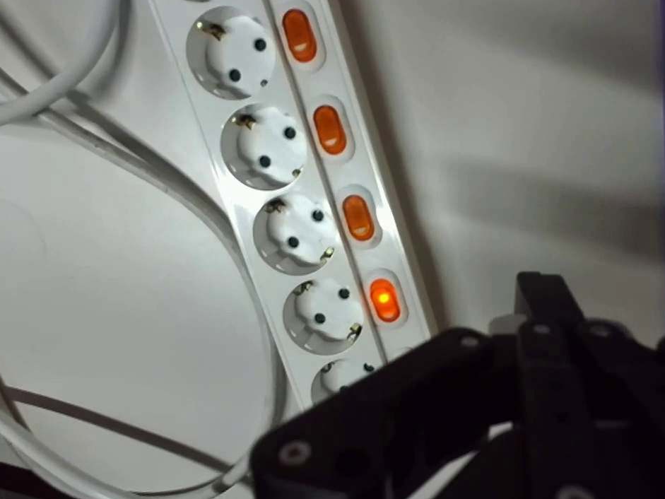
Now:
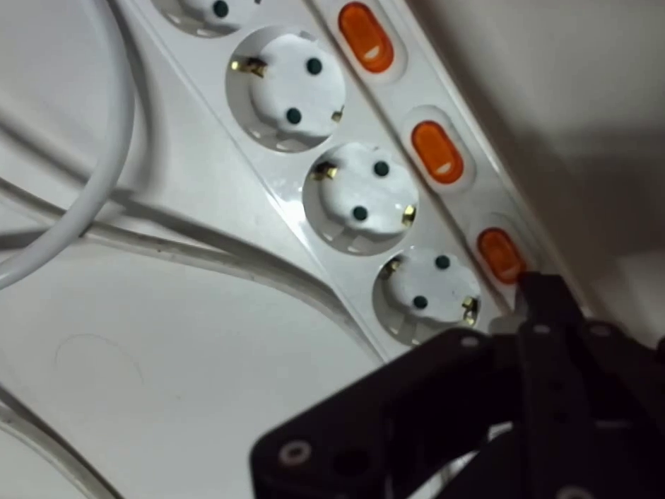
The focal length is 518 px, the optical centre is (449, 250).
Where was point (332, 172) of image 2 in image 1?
[252, 124]
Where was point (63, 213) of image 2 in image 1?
[26, 93]
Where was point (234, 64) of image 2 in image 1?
[199, 24]
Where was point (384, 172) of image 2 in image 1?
[292, 135]
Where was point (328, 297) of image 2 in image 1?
[224, 223]
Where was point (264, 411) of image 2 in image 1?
[143, 306]
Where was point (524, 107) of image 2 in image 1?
[409, 122]
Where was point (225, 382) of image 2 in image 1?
[117, 273]
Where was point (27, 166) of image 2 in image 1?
[5, 51]
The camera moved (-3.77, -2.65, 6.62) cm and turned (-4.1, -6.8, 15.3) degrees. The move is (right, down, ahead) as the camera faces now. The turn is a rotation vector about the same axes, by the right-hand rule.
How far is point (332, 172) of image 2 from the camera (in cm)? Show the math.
Same point in image 1: (252, 124)
Lens distortion: small
With the camera's turn undone = (252, 124) rotated by (4.1, 6.8, -15.3) degrees = (286, 138)
Shift in x = 286 - 332 = -46 px
Pixels from centre = 286 - 449 = -163 px
Depth = (focal length * move right - pixels from centre * move ahead) / shift = (518 * (-3.77) - (-163) * 6.62) / (-46) = (-1952.86 - (-1079.06)) / (-46) = -873.8 / (-46) = 19.0 cm
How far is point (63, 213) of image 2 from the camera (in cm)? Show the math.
Same point in image 1: (26, 93)
Lens distortion: small
With the camera's turn undone = (26, 93) rotated by (4.1, 6.8, -15.3) degrees = (86, 170)
Shift in y = 170 - 213 = -43 px
Pixels from centre = 170 - 250 = -80 px
Depth = (focal length * move down - pixels from centre * move ahead) / shift = (518 * (-2.65) - (-80) * 6.62) / (-43) = (-1372.7 - (-529.6)) / (-43) = -843.1 / (-43) = 19.6 cm
